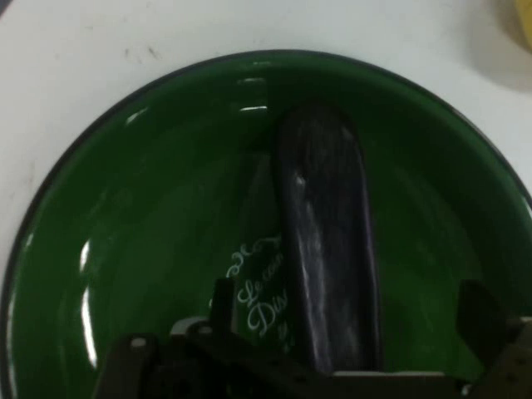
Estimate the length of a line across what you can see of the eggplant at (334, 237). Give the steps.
True span ≈ 3.5 cm
Edges: (283, 243), (370, 233)
Apparent span = √((370 − 283)² + (243 − 233)²) = 88 px
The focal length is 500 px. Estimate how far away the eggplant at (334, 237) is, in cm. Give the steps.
Distance = focal length × true span / apparent span = 500 × 3.5 / 88 = 19.9 cm
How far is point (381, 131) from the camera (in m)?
0.232
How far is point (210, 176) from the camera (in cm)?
23.8
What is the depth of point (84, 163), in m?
0.216
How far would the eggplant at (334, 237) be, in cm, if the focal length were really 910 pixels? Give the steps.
Distance = focal length × true span / apparent span = 910 × 3.5 / 88 = 36.2 cm
